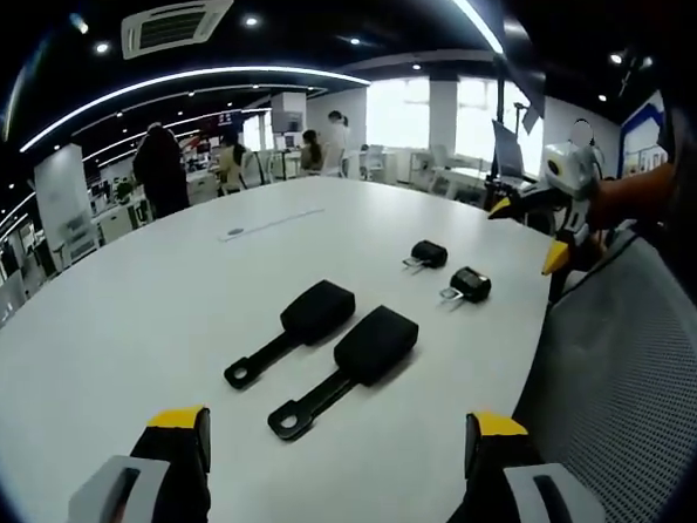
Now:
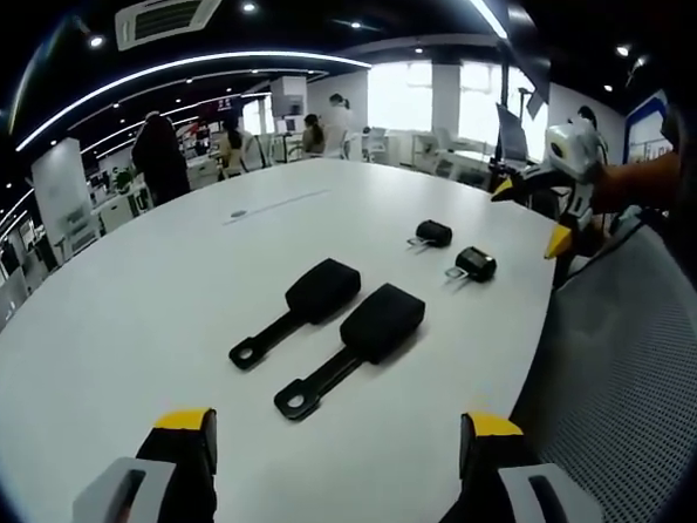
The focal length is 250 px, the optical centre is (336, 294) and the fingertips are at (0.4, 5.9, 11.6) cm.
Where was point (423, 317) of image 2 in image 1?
[416, 339]
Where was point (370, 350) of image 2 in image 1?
[363, 372]
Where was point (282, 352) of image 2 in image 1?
[276, 373]
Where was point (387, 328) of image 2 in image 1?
[380, 350]
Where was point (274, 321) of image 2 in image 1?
[269, 342]
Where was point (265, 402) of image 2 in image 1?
[258, 422]
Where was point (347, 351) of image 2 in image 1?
[340, 373]
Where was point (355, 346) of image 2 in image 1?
[348, 368]
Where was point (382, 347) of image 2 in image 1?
[375, 370]
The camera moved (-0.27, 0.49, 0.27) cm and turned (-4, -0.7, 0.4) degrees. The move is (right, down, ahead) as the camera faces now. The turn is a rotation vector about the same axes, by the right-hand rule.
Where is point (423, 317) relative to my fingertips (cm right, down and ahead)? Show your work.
Match in image 1: (416, 339)
Lens distortion: small
Corrected for the turn = (416, 339) rotated by (4, 0.7, -0.4) degrees = (419, 321)
Shift in x = 419 - 423 = -4 px, too small to triangulate
Estimated depth ≈ 23.5 cm
Right of the camera ≈ 8.5 cm
Down from the camera ≈ 2.2 cm
Offset = (right, down, depth) - fingertips = (8.5, 2.2, 23.5) - (0.4, 5.9, 11.6) = (8.1, -3.7, 11.9) cm
Between the fingers? no
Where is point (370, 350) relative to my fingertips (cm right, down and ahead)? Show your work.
Match in image 1: (363, 372)
Lens distortion: small
Corrected for the turn = (363, 372) rotated by (4, 0.7, -0.4) degrees = (366, 353)
Shift in x = 366 - 370 = -4 px, too small to triangulate
Estimated depth ≈ 20.2 cm
Right of the camera = (x - centre x) · depth / focal length = (370 - 336) · 20.2 / 250 = 2.7 cm
Down from the camera = (y - centre y) · depth / focal length = (350 - 294) · 20.2 / 250 = 4.5 cm
Offset = (right, down, depth) - fingertips = (2.7, 4.5, 20.2) - (0.4, 5.9, 11.6) = (2.3, -1.4, 8.6) cm
Between the fingers? no
